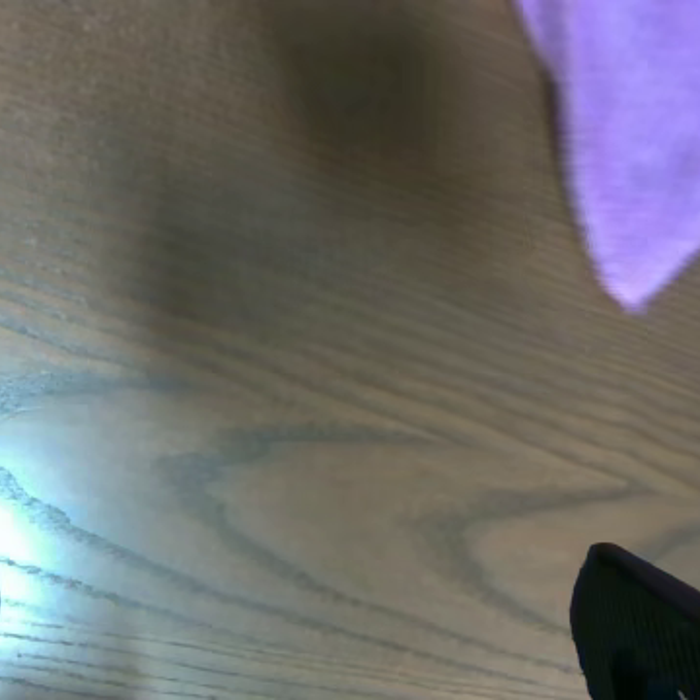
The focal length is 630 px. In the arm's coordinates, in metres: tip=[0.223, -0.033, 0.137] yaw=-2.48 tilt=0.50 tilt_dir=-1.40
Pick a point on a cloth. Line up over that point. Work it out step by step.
Cloth: at (691, 78)
Spot straight below the gripper: (177, 432)
Error right in the image ~ 0.231 m
Error up in the image ~ 0.156 m
Image right, in the arm's axes = (cos(yaw), sin(yaw)) = (cos(-2.48), sin(-2.48)) = (-0.789, -0.614)
Image up, in the arm's axes = (-sin(yaw), cos(yaw)) = (0.614, -0.789)
Move = error right * image right + error up * image up = 0.231 * (-0.789, -0.614) + 0.156 * (0.614, -0.789) = (-0.086, -0.265) m
Goal = tip + move = (0.223, -0.033) + (-0.086, -0.265) = (0.137, -0.298) m
Length of the move = sqrt((-0.086)**2 + (-0.265)**2) = 0.279 m
Lined up already (within 0.02 m)? 0.279 >= 0.02, so no
